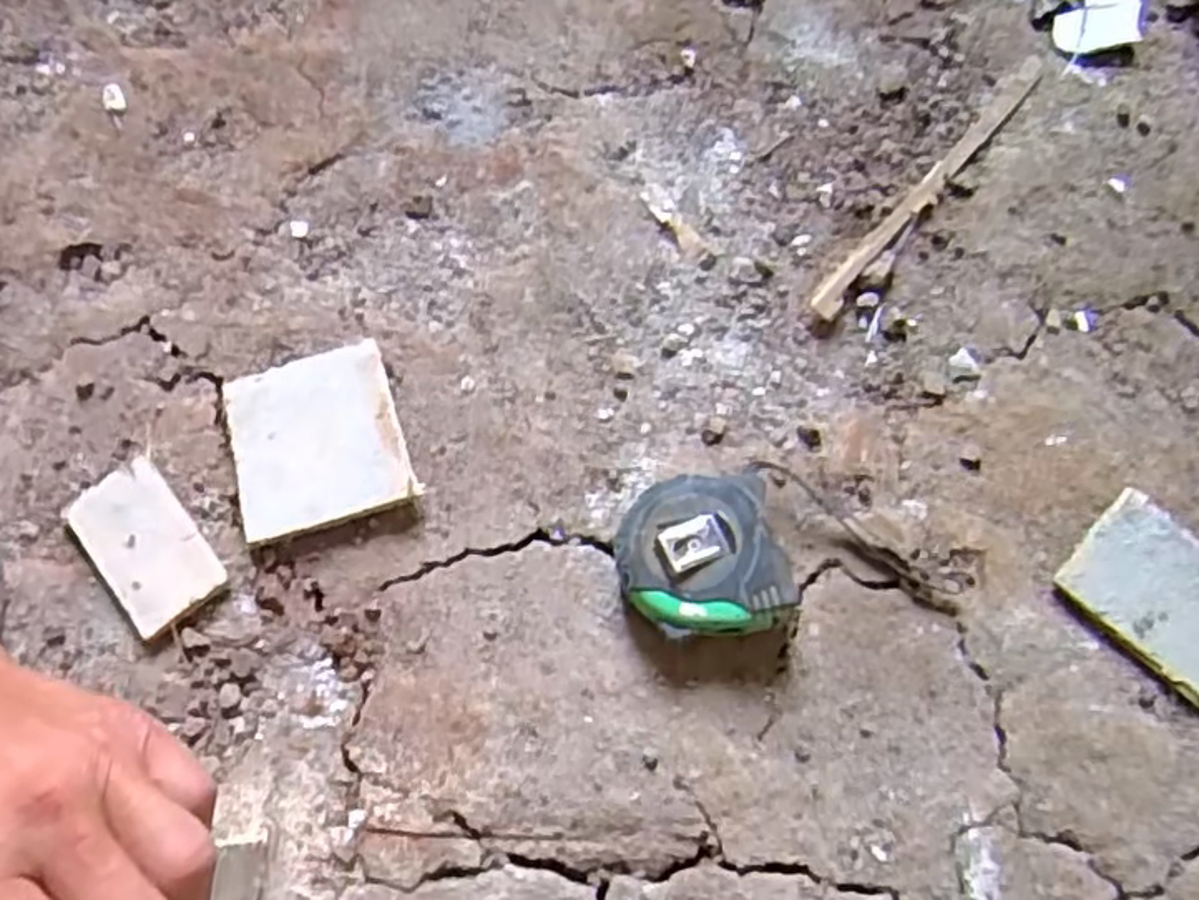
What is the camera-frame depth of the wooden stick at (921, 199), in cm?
50.4
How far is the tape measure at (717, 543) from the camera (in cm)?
42.2
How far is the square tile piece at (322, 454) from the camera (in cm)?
44.6
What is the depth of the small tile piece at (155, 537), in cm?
43.0
